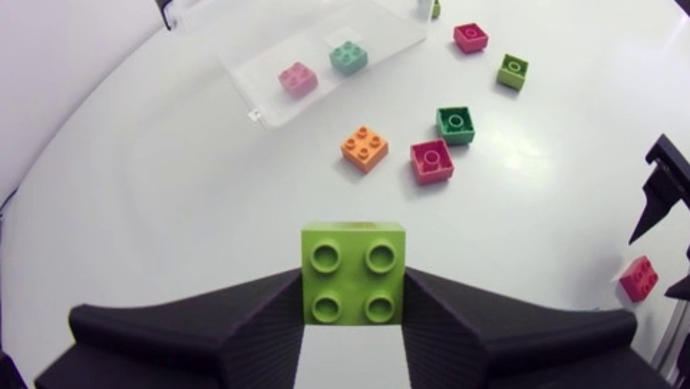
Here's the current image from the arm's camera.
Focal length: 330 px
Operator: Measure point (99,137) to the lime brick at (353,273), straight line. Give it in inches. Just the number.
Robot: 20.1
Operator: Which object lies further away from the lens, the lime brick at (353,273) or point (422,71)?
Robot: point (422,71)
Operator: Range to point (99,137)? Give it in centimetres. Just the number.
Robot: 40.3
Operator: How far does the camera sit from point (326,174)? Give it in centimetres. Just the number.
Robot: 30.9
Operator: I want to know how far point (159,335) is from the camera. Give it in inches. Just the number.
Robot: 1.5
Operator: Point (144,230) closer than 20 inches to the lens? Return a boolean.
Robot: true
